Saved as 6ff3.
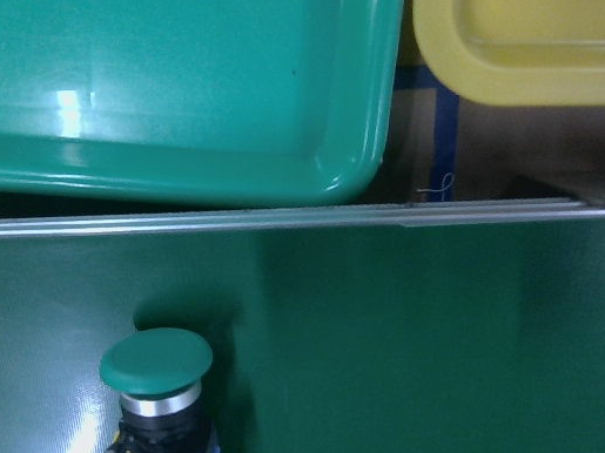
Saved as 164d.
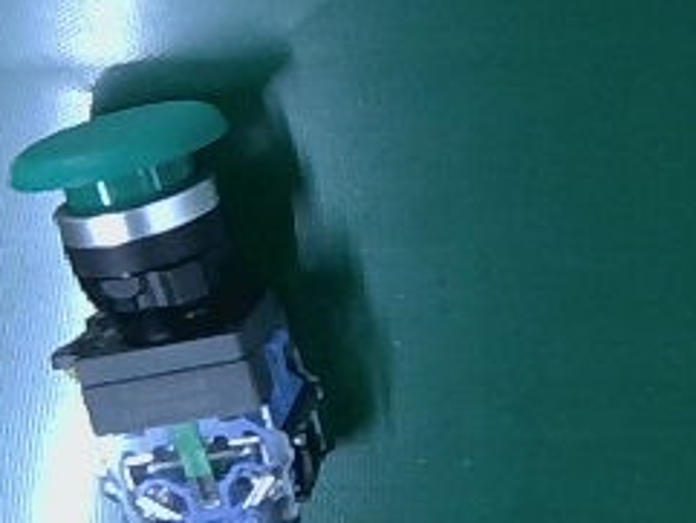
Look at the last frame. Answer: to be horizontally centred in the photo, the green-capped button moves right.
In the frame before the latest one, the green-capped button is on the left.
